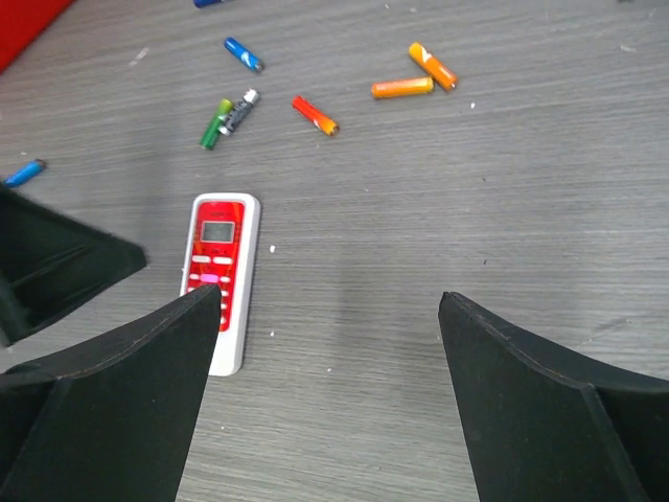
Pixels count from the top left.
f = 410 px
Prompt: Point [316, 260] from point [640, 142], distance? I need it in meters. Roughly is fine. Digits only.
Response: 0.21

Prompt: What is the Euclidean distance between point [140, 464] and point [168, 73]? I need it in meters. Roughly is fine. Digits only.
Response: 0.36

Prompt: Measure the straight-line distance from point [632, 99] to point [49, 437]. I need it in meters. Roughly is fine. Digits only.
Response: 0.31

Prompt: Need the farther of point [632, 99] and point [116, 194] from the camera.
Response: point [116, 194]

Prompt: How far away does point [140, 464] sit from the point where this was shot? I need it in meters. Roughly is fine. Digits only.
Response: 0.09

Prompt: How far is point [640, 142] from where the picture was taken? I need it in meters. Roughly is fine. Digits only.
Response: 0.24

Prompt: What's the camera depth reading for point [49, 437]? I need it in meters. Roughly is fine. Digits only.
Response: 0.06

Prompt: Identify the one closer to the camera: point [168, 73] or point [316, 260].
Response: point [316, 260]

